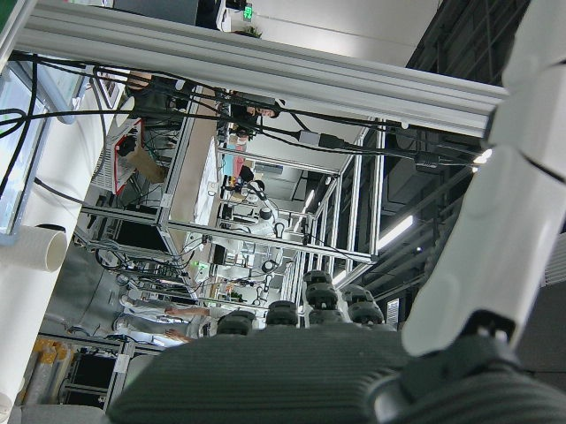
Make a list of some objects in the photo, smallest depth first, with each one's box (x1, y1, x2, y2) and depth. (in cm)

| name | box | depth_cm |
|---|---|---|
| white cylinder | [0, 225, 67, 272] | 79.1 |
| white cylinder | [0, 393, 12, 423] | 86.3 |

